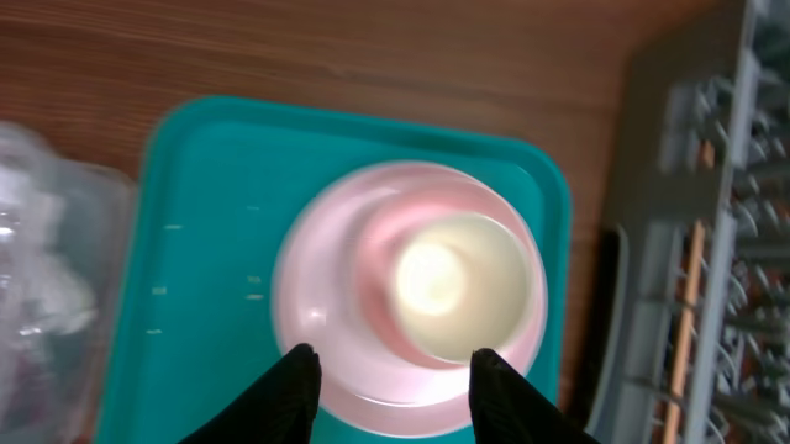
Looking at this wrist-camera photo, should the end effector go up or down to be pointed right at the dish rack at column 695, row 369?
down
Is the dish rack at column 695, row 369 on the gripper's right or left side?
right
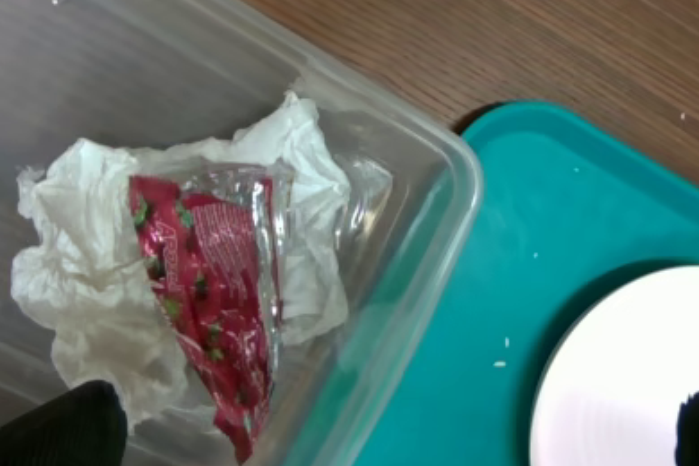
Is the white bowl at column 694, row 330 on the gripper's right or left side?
right
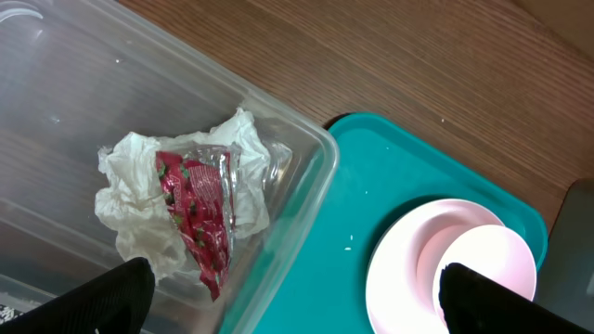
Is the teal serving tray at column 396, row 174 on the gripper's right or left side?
right
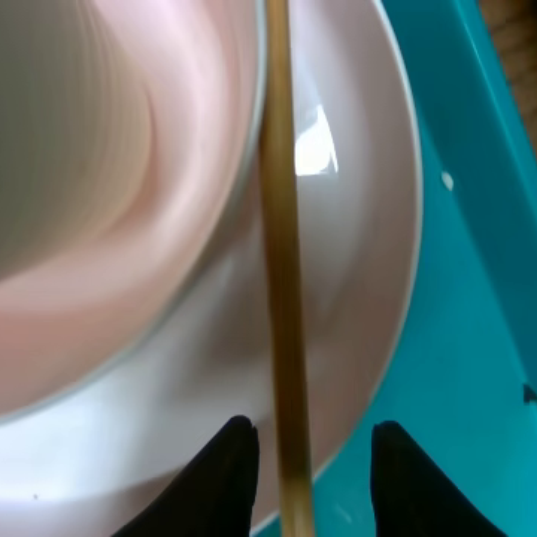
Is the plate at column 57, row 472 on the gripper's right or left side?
left
